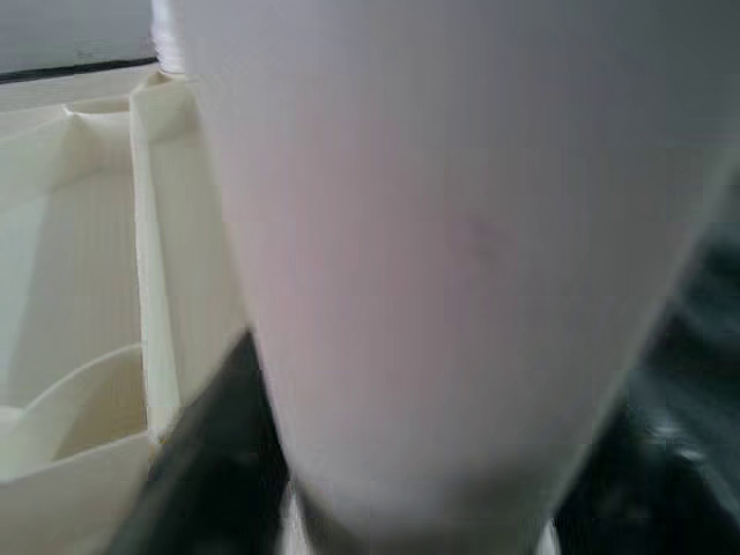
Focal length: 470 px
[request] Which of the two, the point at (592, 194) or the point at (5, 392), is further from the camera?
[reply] The point at (5, 392).
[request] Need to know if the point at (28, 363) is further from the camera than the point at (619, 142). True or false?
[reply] True.
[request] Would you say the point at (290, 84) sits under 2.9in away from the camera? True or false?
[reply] True.
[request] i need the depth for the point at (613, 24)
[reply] Roughly 1.5in.
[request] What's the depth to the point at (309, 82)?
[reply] Roughly 1.9in.
